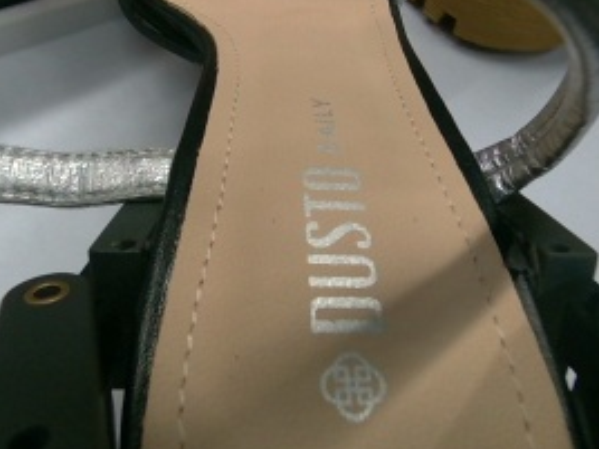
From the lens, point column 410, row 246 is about 0.073 m away.
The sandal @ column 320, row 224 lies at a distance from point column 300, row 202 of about 0.005 m.
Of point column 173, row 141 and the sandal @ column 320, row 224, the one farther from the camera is point column 173, row 141.
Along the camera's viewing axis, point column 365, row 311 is 0.065 m out.
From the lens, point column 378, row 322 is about 0.065 m away.
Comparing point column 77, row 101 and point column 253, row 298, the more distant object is point column 77, row 101.
